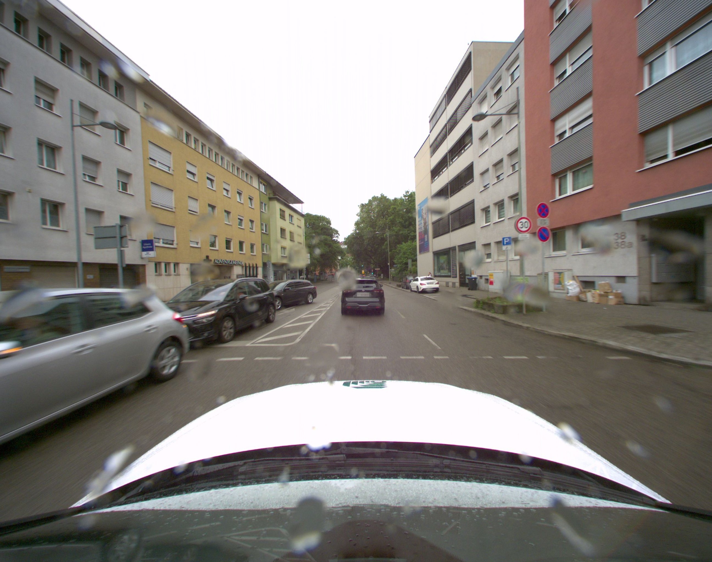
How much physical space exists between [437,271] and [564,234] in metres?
18.6

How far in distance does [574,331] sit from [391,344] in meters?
5.18

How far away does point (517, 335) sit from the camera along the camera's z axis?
778cm

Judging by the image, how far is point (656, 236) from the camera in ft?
32.2

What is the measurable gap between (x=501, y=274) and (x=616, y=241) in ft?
22.9

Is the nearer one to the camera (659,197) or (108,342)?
(108,342)

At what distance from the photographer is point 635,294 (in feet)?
33.8

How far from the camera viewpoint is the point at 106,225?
16.2 metres

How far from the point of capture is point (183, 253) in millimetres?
22389

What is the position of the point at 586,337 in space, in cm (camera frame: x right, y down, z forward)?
(577, 147, 683)

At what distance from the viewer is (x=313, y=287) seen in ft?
53.1

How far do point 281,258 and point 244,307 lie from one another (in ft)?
109

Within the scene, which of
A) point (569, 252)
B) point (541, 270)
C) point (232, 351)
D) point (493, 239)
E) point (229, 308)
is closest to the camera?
point (232, 351)

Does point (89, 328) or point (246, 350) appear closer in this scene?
point (89, 328)

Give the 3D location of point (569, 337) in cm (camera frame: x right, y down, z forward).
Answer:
(540, 148, 689)

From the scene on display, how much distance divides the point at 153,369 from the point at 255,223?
33.3 metres

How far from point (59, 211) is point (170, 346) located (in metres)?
17.0

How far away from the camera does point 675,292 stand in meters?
9.91

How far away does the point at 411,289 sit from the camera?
25106 millimetres

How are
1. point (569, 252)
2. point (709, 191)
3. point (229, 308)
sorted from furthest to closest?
point (569, 252)
point (709, 191)
point (229, 308)

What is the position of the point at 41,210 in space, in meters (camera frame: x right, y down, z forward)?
(-15.83, -3.35, 13.19)

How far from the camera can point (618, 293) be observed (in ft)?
35.1
